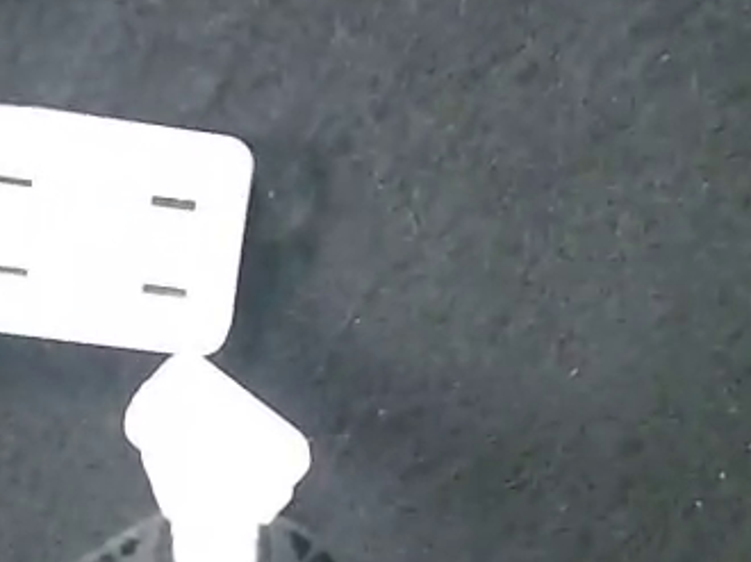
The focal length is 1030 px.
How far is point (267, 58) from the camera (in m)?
0.15
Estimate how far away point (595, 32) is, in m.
0.15
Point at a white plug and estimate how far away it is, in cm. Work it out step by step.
Location: (51, 224)
Edges: (25, 335), (55, 109)
Apparent size = sqrt((55 - 25)^2 + (335 - 109)^2) = 228 px
Physical size: about 3.1 cm
Distance = focal length * physical size / apparent size = 1030 * 3.1 / 228 = 14.0 cm
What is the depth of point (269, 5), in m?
0.15
